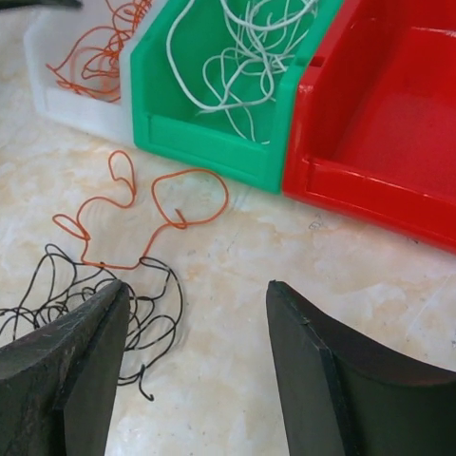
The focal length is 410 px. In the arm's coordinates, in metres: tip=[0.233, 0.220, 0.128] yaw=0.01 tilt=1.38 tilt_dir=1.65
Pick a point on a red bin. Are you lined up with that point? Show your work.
Red bin: pixel (443, 106)
Spot straight below the gripper: (268, 351)
Error right in the picture ≈ 0.129 m
Error up in the picture ≈ 0.145 m
Picture right, in the arm's axes = (cos(yaw), sin(yaw)) = (cos(0.01), sin(0.01)) = (1.000, 0.010)
Picture up, in the arm's axes = (-sin(yaw), cos(yaw)) = (-0.010, 1.000)
Move = error right × picture right + error up × picture up = 0.129 × (1.000, 0.010) + 0.145 × (-0.010, 1.000) = (0.128, 0.146) m
New position = tip + move = (0.233, 0.220) + (0.128, 0.146) = (0.361, 0.366) m
Distance to move = √(0.128² + 0.146²) = 0.194 m
Lined up (within 0.02 m)? 0.194 ≥ 0.02, so no
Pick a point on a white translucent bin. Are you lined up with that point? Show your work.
White translucent bin: pixel (99, 118)
Spot straight below the gripper: (268, 351)
Error right in the picture ≈ -0.112 m
Error up in the picture ≈ 0.178 m
Picture right, in the arm's axes = (cos(yaw), sin(yaw)) = (cos(0.01), sin(0.01)) = (1.000, 0.010)
Picture up, in the arm's axes = (-sin(yaw), cos(yaw)) = (-0.010, 1.000)
Move = error right × picture right + error up × picture up = -0.112 × (1.000, 0.010) + 0.178 × (-0.010, 1.000) = (-0.114, 0.177) m
New position = tip + move = (0.233, 0.220) + (-0.114, 0.177) = (0.119, 0.397) m
Distance to move = √((-0.114)² + 0.177²) = 0.211 m
Lined up (within 0.02 m)? 0.211 ≥ 0.02, so no
